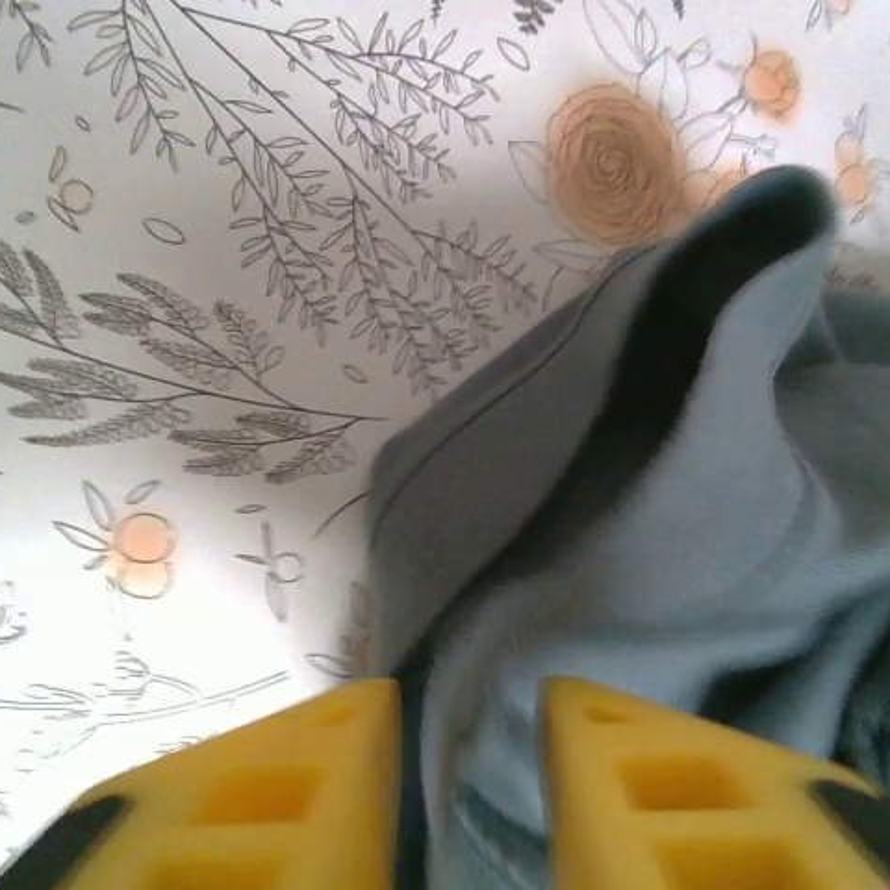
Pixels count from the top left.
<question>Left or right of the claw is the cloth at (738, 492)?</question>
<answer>Right.</answer>
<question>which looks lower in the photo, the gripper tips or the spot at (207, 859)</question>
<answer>The spot at (207, 859).</answer>
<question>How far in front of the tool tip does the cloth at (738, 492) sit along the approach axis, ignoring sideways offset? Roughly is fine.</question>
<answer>3 cm.</answer>
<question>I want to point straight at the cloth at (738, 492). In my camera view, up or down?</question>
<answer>Up.</answer>
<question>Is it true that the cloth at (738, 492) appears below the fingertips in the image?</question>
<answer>No.</answer>
